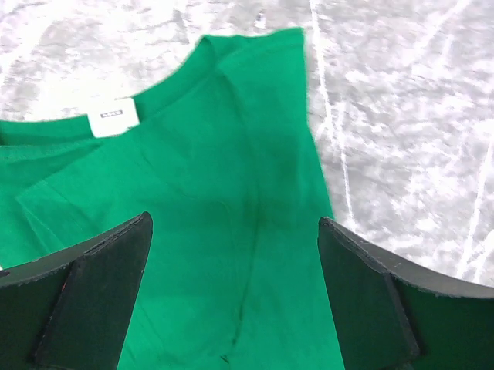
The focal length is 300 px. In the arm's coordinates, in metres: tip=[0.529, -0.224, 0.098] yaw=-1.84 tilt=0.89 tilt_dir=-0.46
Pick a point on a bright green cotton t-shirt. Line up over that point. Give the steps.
Bright green cotton t-shirt: pixel (231, 154)
Spot straight below the gripper: (214, 209)
Error right in the picture: about 0.014 m
Error up in the picture: about 0.041 m
Picture right, in the arm's axes = (cos(yaw), sin(yaw)) = (cos(-1.84), sin(-1.84)) = (-0.266, -0.964)
Picture up, in the arm's axes = (-sin(yaw), cos(yaw)) = (0.964, -0.266)
Move = error right * picture right + error up * picture up = 0.014 * (-0.266, -0.964) + 0.041 * (0.964, -0.266) = (0.036, -0.024) m
New position = tip + move = (0.529, -0.224) + (0.036, -0.024) = (0.565, -0.248) m
Distance to move = sqrt(0.036^2 + (-0.024)^2) = 0.043 m
Lined up before the move (within 0.02 m)? 0.043 >= 0.02, so no
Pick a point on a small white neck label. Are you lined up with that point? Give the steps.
Small white neck label: pixel (114, 117)
Spot straight below the gripper: (214, 209)
Error right in the picture: about -0.069 m
Error up in the picture: about 0.064 m
Picture right, in the arm's axes = (cos(yaw), sin(yaw)) = (cos(-1.84), sin(-1.84)) = (-0.266, -0.964)
Picture up, in the arm's axes = (-sin(yaw), cos(yaw)) = (0.964, -0.266)
Move = error right * picture right + error up * picture up = -0.069 * (-0.266, -0.964) + 0.064 * (0.964, -0.266) = (0.080, 0.049) m
New position = tip + move = (0.529, -0.224) + (0.080, 0.049) = (0.609, -0.175) m
Distance to move = sqrt(0.080^2 + 0.049^2) = 0.094 m
Lined up (within 0.02 m)? 0.094 >= 0.02, so no
